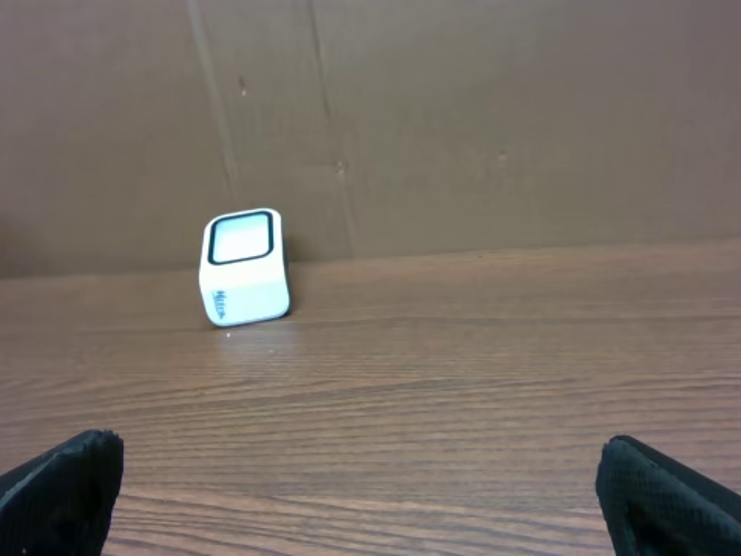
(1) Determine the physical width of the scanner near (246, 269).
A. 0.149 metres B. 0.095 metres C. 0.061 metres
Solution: B.
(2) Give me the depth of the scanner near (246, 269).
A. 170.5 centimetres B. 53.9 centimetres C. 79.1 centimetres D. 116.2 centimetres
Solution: B.
